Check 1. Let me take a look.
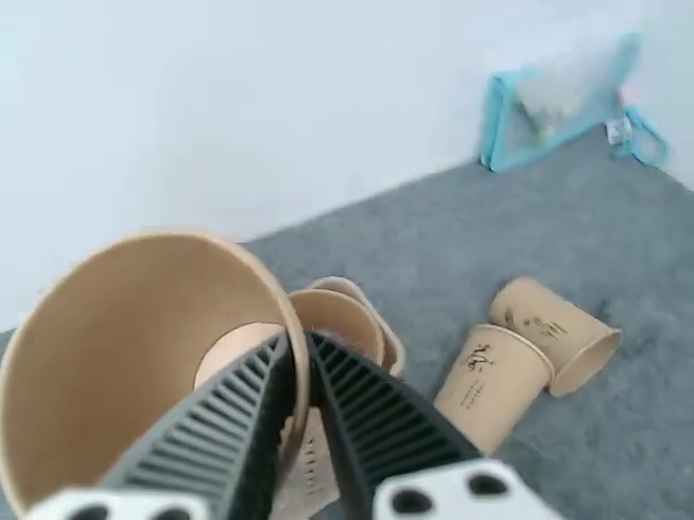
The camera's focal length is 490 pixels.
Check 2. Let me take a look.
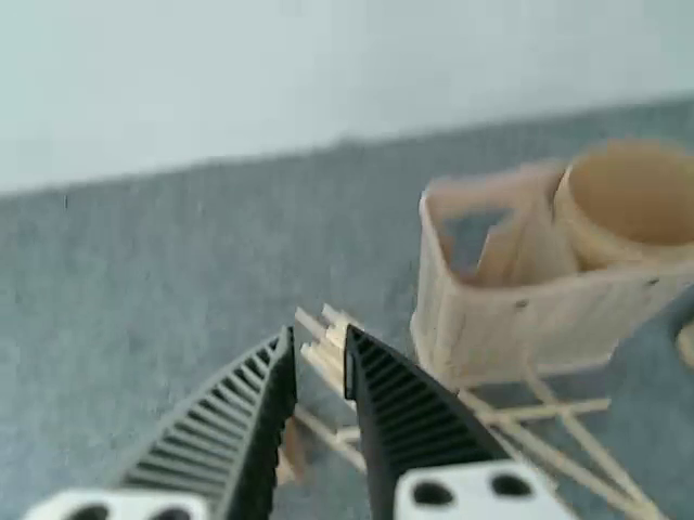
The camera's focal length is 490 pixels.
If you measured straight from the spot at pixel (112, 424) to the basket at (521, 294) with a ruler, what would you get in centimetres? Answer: 30.5
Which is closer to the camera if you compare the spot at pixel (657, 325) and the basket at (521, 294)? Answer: basket at (521, 294)
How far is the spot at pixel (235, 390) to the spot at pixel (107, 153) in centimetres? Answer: 49.6
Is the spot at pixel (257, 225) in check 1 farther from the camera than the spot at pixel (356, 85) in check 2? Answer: yes
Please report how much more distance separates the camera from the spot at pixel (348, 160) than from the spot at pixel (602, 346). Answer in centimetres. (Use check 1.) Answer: 14.6
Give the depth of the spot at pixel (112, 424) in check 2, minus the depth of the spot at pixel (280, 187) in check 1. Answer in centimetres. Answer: -17.0
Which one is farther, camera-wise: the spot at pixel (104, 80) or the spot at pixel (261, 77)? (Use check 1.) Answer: spot at pixel (261, 77)
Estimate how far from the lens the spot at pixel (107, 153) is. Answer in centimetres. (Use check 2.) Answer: 52.0
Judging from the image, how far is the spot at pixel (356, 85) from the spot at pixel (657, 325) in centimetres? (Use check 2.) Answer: 33.7
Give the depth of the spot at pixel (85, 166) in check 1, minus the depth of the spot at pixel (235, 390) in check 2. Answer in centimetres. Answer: 31.1
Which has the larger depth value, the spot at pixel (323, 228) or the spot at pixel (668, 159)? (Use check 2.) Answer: spot at pixel (323, 228)
